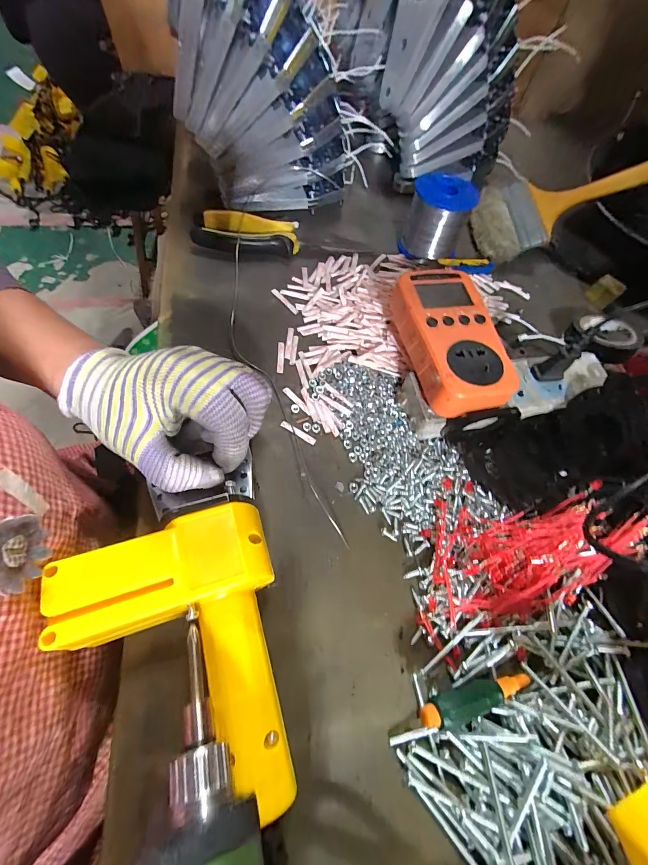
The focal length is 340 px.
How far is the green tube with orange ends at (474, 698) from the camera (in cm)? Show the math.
Edges: (423, 726), (525, 673)
True span ≈ 6.8 cm
Span in the image = √((525 - 423)² + (726 - 673)²) = 115 px
Depth = focal length · true span / span in the image = 340 · 6.8 / 115 = 20.1 cm
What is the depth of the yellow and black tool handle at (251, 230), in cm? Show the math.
Edges: (190, 232), (299, 241)
True span ≈ 11.4 cm
Span in the image = √((299 - 190)² + (241 - 232)²) = 109 px
Depth = focal length · true span / span in the image = 340 · 11.4 / 109 = 35.6 cm
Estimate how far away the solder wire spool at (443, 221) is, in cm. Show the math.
Edges: (451, 174), (428, 261)
True span ≈ 9.6 cm
Span in the image = √((451 - 428)² + (261 - 174)²) = 90 px
Depth = focal length · true span / span in the image = 340 · 9.6 / 90 = 36.3 cm
